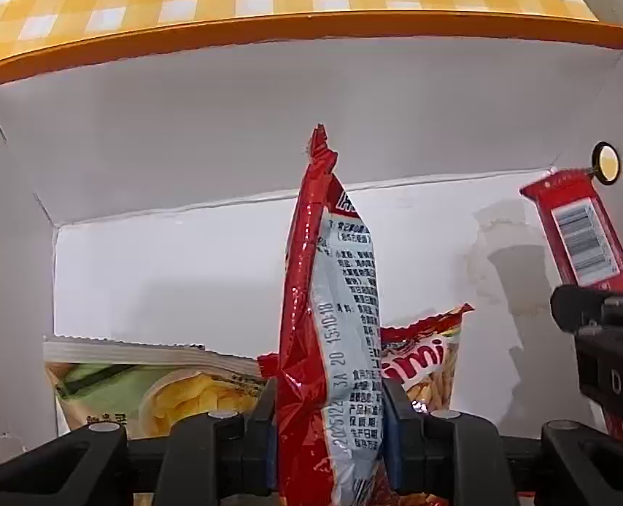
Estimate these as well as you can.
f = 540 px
Prompt: At what distance from the camera does the spot at pixel (267, 82) appear?
Response: 21.2 cm

Prompt: Report the depth value at the spot at pixel (151, 30).
Response: 17.9 cm

Prompt: Find how much deeper the spot at pixel (62, 175) is than the spot at pixel (477, 493) in this image.
Response: 15.8 cm

